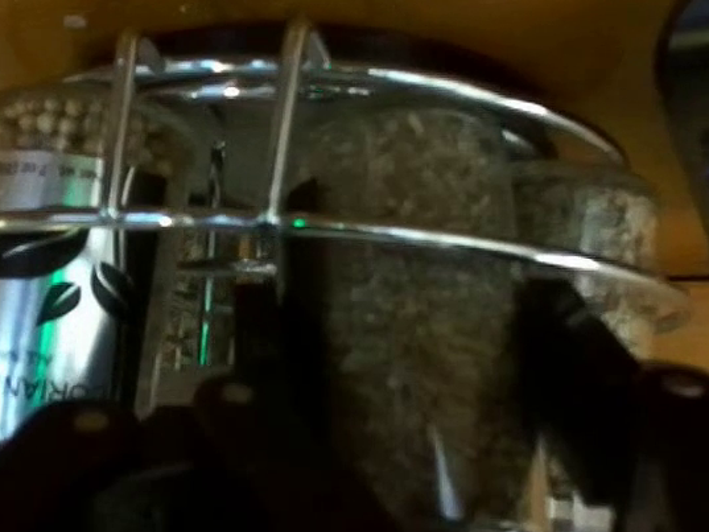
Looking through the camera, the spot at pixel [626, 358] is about 14.2 centimeters away.
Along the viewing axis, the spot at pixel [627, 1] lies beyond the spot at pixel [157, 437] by 4.3 centimeters.
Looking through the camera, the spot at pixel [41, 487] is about 10.2 centimeters away.
